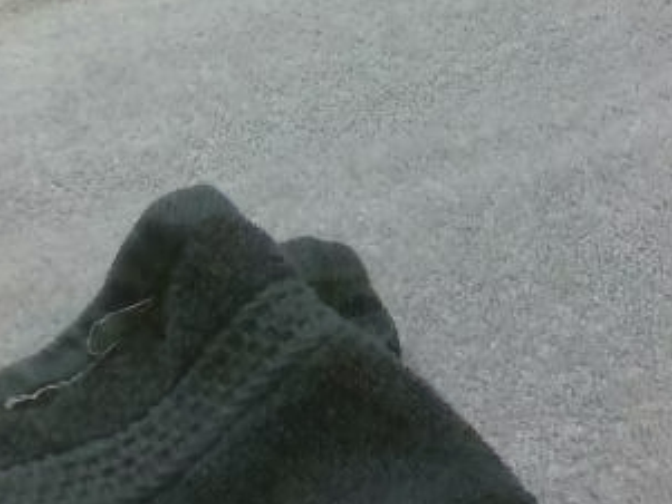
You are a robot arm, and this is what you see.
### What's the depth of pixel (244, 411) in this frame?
Close to 0.356 m.

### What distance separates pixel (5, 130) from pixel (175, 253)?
0.175 m

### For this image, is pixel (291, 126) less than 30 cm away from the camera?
No.

